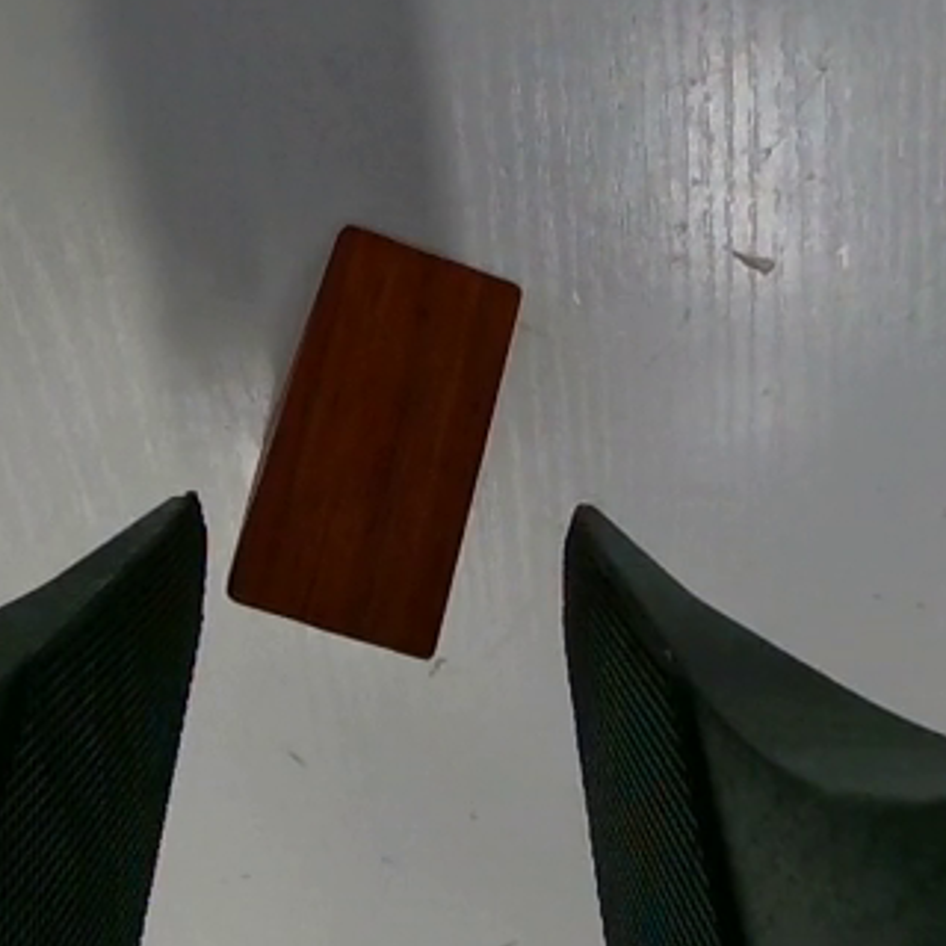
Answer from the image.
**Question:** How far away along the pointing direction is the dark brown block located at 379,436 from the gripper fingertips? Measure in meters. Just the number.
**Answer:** 0.019

